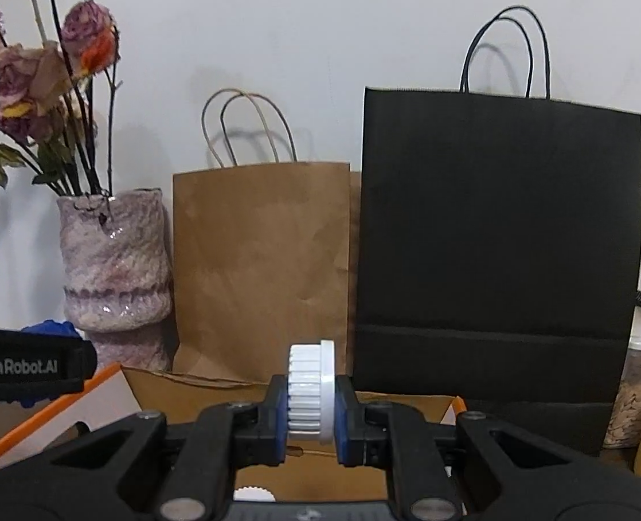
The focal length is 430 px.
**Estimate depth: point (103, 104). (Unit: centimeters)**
50.3 cm

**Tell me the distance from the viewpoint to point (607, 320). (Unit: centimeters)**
30.6 cm

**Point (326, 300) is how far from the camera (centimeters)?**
40.8 cm

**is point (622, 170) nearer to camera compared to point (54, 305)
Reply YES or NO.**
YES

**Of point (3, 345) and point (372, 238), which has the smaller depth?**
point (3, 345)

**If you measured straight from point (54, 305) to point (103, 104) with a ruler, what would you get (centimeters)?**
32.3 cm

